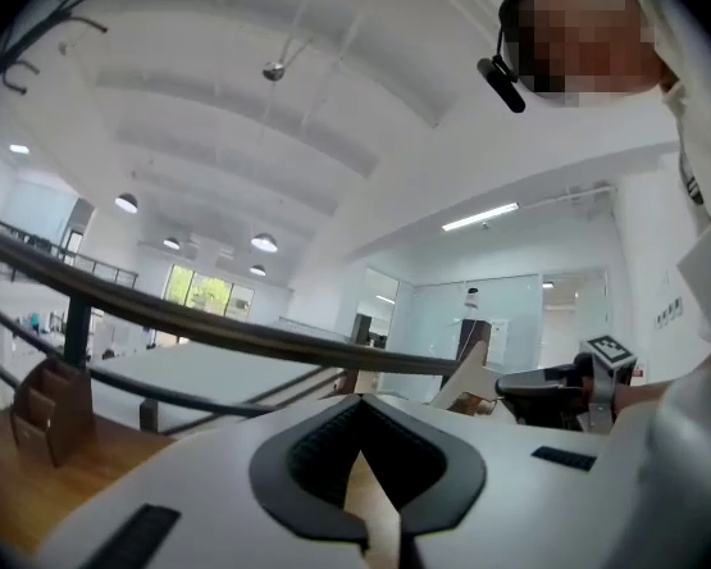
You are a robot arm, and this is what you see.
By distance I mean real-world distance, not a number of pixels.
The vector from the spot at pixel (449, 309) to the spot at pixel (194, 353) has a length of 3.80 meters.
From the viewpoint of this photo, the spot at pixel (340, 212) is 3.90 meters away.
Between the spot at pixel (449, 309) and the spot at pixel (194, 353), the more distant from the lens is the spot at pixel (449, 309).
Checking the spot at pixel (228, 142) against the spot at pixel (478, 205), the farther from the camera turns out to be the spot at pixel (228, 142).
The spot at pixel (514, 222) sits 2.57 meters from the camera.
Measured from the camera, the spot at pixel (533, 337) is 2.02 meters away.
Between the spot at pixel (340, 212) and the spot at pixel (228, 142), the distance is 2.49 meters.
